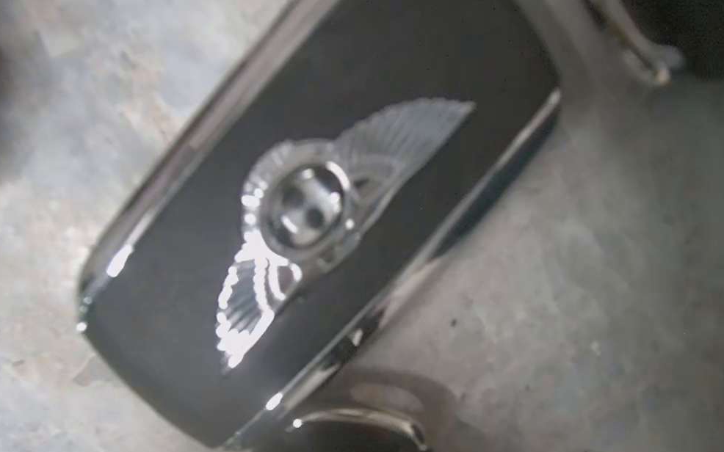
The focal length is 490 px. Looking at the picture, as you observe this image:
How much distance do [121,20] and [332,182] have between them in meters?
0.040

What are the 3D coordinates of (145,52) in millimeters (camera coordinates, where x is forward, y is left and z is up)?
(77, 32, 23)

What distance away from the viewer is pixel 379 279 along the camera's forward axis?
0.064 metres

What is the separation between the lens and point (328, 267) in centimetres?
6.4

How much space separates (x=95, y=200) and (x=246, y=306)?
3.3 centimetres

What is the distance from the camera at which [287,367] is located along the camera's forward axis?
0.217 ft

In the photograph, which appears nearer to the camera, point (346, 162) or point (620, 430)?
point (346, 162)

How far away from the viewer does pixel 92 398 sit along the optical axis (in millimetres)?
85

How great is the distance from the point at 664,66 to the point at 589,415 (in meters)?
0.055

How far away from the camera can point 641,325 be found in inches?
3.25

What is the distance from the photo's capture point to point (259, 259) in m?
0.064

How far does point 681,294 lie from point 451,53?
0.056m

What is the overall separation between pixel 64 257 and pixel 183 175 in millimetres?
33

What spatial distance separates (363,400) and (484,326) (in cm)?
2.4

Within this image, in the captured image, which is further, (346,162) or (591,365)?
(591,365)

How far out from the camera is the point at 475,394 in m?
0.085

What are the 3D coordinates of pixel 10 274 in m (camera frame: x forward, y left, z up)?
(0.082, 0.057, -0.008)

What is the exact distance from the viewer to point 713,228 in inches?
3.16

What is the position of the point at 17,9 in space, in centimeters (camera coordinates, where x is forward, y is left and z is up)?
(7.7, 4.9, 2.8)

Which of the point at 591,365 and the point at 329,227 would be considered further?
the point at 591,365

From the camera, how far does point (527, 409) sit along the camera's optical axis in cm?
8.5
